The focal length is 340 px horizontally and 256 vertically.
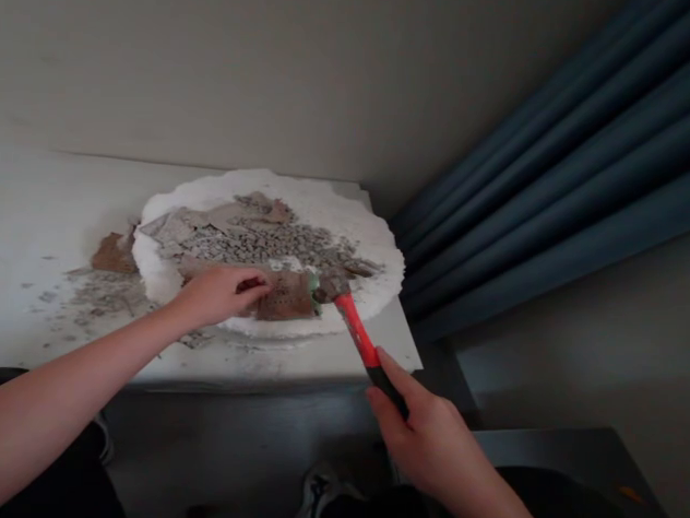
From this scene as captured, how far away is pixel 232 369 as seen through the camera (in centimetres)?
47.7

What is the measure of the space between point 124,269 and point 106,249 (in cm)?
5.9

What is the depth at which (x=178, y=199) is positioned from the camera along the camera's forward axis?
1.764 feet

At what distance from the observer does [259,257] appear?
1.659ft

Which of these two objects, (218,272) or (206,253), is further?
(206,253)

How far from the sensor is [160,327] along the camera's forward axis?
30.3 cm

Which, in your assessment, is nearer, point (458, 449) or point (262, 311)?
point (458, 449)

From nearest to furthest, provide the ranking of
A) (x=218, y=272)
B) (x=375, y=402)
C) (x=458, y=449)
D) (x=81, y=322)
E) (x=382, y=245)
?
(x=458, y=449), (x=375, y=402), (x=218, y=272), (x=81, y=322), (x=382, y=245)

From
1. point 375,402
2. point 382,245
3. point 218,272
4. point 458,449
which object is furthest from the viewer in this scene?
point 382,245

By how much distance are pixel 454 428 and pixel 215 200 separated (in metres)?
0.515

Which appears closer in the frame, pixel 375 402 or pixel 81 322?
pixel 375 402

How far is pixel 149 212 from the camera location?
0.499m

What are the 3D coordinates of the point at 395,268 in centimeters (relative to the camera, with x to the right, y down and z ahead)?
(7.9, 2.1, 59.5)

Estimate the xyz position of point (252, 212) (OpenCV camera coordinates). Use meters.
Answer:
(-0.154, -0.103, 0.558)

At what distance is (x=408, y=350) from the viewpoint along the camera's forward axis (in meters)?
0.603

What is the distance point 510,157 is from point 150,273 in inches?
26.08

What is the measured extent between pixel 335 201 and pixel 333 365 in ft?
1.287

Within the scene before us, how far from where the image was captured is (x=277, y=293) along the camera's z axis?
0.461 meters

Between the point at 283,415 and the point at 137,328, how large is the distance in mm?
635

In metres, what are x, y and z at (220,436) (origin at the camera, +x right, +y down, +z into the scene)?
(-0.276, 0.529, 0.701)

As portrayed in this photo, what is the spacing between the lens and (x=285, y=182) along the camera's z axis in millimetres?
674

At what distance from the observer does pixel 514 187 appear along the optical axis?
2.234 feet

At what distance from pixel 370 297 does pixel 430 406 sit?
26.0 centimetres
